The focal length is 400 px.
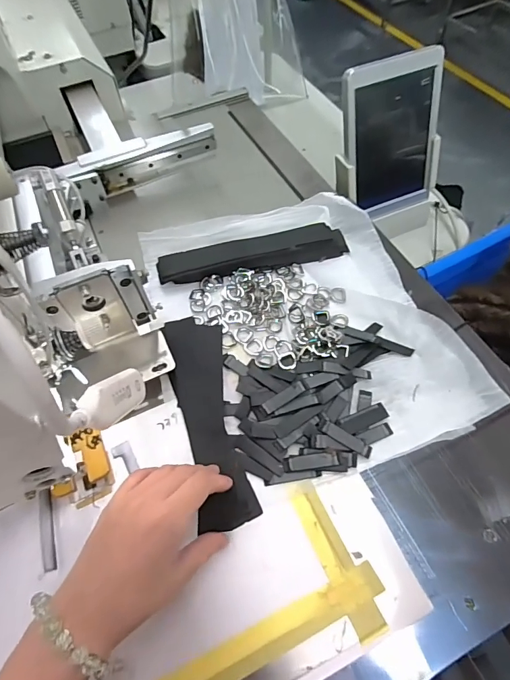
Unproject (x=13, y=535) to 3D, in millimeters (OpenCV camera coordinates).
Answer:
(-204, 166, 338)

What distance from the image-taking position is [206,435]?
366 mm

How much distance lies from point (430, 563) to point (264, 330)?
0.255 metres

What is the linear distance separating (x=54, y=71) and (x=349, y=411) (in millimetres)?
625

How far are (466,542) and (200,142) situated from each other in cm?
53.5

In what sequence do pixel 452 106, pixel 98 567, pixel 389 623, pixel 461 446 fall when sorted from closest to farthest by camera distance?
pixel 98 567
pixel 389 623
pixel 461 446
pixel 452 106

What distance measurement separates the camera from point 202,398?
376mm

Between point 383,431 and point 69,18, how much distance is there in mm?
845

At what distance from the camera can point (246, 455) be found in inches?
14.23

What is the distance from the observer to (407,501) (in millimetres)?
343

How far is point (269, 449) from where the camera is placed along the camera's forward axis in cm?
36.1

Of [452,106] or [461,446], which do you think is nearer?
[461,446]

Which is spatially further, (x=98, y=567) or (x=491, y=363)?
(x=491, y=363)

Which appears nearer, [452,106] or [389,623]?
[389,623]

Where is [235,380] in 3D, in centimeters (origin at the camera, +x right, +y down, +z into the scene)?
(-1.9, 4.0, 39.4)

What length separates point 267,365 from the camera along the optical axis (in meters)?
0.405

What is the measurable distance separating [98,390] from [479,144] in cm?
208.3

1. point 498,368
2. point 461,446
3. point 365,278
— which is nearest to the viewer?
point 461,446

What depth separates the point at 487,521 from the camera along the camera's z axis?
33.1cm

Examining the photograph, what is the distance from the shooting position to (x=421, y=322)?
391 millimetres

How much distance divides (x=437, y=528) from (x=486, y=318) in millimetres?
280

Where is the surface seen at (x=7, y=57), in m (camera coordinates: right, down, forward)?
(-0.331, -0.379, 0.534)

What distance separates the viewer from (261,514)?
341 millimetres
